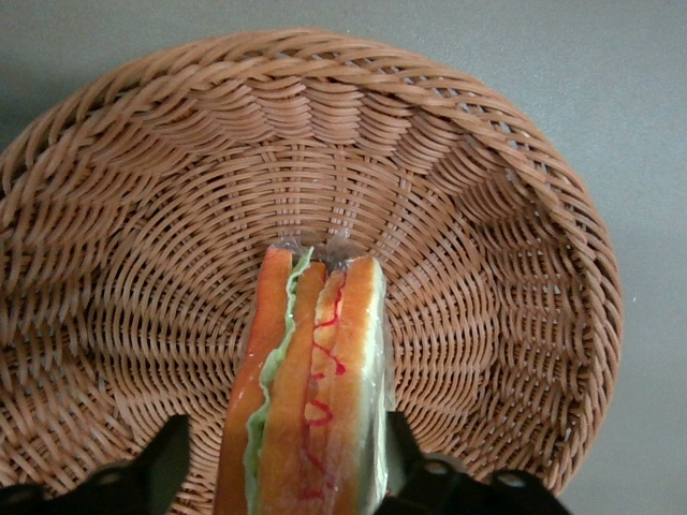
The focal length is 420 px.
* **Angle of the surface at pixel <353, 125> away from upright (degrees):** 39
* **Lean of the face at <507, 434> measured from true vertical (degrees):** 34
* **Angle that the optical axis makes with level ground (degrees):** 71
